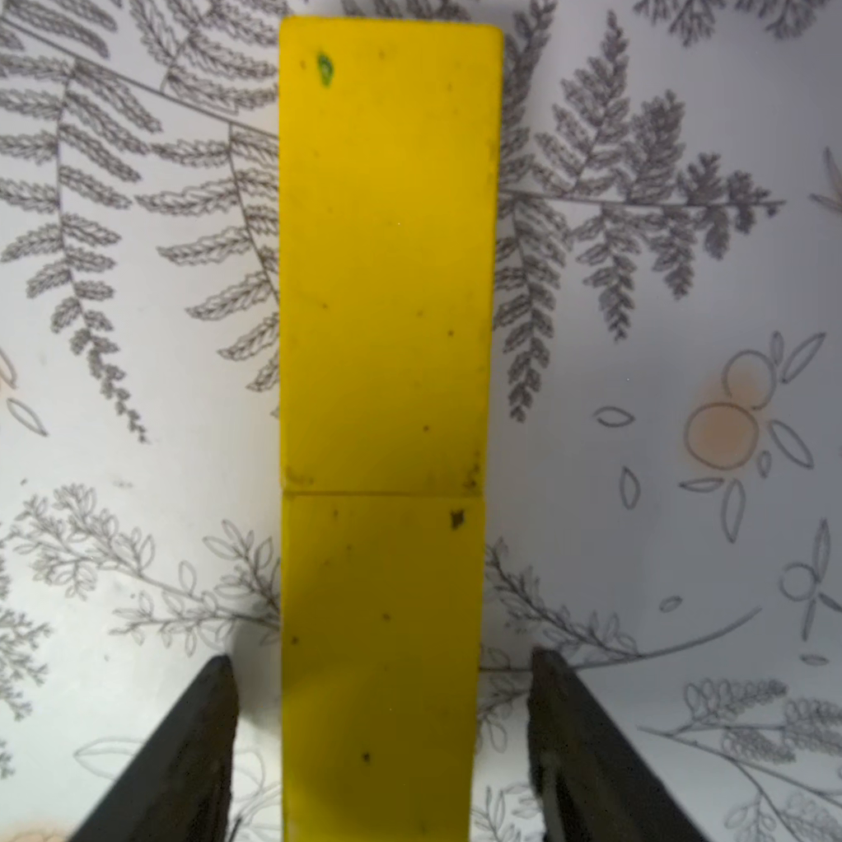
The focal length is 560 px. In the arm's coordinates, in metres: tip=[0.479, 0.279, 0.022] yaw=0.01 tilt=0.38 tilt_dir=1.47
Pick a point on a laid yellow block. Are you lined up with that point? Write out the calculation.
Laid yellow block: at (383, 558)
Going straight down, the gripper lands at: (380, 685)
Gap right in the image ~ 0.000 m
Gap up in the image ~ 0.025 m
Image right, in the arm's axes = (cos(yaw), sin(yaw)) = (cos(0.01), sin(0.01)) = (1.000, 0.010)
Image up, in the arm's axes = (-sin(yaw), cos(yaw)) = (-0.010, 1.000)
Move = gap right * image right + gap up * image up = 0.000 * (1.000, 0.010) + 0.025 * (-0.010, 1.000) = (0.000, 0.025) m
Target = tip + move = (0.479, 0.279) + (0.000, 0.025) = (0.479, 0.304) m
Length of the move = sqrt(0.000**2 + 0.025**2) = 0.025 m
Lined up (within 0.02 m)? 0.025 >= 0.02, so no
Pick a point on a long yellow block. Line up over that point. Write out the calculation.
Long yellow block: at (389, 88)
Going straight down, the gripper lands at: (380, 685)
Gap right in the image ~ 0.000 m
Gap up in the image ~ 0.087 m
Image right, in the arm's axes = (cos(yaw), sin(yaw)) = (cos(0.01), sin(0.01)) = (1.000, 0.010)
Image up, in the arm's axes = (-sin(yaw), cos(yaw)) = (-0.010, 1.000)
Move = gap right * image right + gap up * image up = 0.000 * (1.000, 0.010) + 0.087 * (-0.010, 1.000) = (-0.001, 0.087) m
Target = tip + move = (0.479, 0.279) + (-0.001, 0.087) = (0.478, 0.366) m
Length of the move = sqrt((-0.001)**2 + 0.087**2) = 0.087 m
Already lined up (within 0.02 m)? 0.087 >= 0.02, so no
